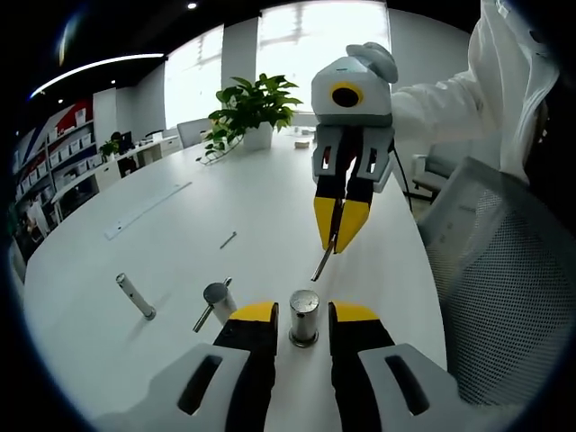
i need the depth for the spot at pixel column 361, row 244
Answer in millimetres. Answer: 266
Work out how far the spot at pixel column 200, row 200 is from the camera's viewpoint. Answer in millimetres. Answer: 386
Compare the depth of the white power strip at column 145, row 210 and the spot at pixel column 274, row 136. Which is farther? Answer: spot at pixel column 274, row 136
